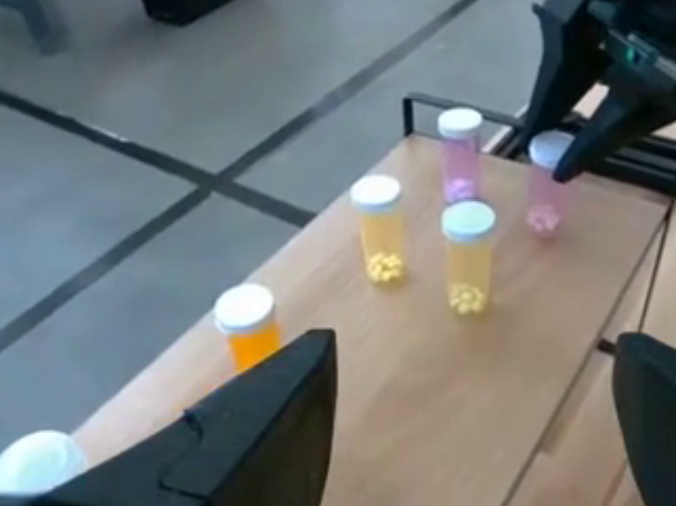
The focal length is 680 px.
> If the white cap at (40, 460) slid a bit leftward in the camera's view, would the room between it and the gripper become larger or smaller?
larger
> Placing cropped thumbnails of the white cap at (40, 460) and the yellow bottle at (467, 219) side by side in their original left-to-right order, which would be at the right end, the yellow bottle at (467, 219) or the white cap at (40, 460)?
the yellow bottle
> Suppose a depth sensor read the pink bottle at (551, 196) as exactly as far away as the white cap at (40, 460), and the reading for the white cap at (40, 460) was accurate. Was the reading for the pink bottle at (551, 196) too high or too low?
too low
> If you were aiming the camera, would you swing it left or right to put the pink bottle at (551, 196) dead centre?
right
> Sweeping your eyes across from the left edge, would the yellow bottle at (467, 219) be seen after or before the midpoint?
after
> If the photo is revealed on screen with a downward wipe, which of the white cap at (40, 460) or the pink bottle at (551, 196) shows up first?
the pink bottle
